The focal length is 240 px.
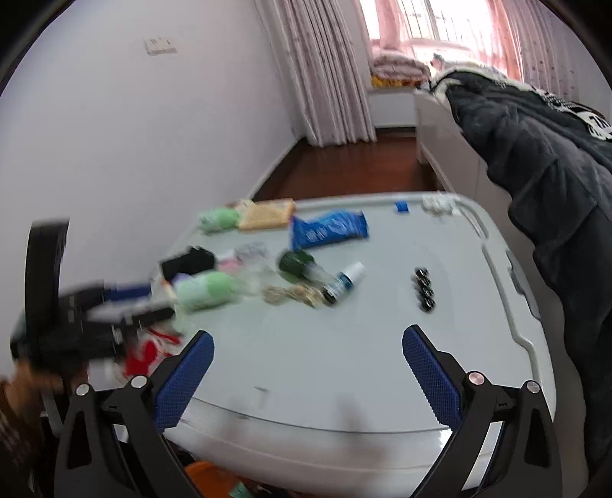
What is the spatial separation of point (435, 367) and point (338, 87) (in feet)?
6.411

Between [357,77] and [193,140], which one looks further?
[357,77]

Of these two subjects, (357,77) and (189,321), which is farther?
(357,77)

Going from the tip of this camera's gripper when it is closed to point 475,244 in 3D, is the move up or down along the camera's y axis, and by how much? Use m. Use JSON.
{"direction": "up", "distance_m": 0.068}

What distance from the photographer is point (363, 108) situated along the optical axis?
1.525 meters

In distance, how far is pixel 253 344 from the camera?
10.61 inches

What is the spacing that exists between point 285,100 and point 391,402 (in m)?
2.078

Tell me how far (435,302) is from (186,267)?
39.2 centimetres

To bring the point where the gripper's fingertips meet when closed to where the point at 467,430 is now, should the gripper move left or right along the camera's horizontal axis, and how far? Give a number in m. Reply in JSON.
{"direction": "right", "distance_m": 0.043}

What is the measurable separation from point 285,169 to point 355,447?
5.527 feet

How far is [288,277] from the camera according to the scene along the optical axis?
13.28 inches

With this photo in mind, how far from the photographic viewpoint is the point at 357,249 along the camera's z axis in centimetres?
34.0

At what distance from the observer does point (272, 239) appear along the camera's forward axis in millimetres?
406

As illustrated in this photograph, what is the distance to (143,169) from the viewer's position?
0.564m

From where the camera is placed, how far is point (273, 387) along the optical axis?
0.737ft

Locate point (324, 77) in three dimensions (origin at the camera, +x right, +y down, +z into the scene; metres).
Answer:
(0.122, -1.419, 1.351)

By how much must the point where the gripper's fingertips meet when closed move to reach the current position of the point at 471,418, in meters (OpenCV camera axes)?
(0.046, 0.007, -0.084)

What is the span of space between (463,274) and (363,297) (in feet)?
0.457

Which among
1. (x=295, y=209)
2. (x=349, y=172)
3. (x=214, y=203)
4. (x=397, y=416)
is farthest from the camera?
(x=349, y=172)

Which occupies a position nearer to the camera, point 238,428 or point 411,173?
point 238,428

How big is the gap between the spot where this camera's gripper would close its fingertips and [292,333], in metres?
0.149

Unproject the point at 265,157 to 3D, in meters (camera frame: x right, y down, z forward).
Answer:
(-0.269, -0.685, 1.355)

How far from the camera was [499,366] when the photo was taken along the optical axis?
166 millimetres

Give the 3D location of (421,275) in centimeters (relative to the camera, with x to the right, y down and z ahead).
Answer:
(13.8, 1.2, 26.5)

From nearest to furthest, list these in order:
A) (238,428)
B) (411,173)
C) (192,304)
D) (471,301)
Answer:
(238,428)
(471,301)
(192,304)
(411,173)

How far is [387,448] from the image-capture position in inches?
6.03

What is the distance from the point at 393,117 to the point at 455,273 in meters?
1.927
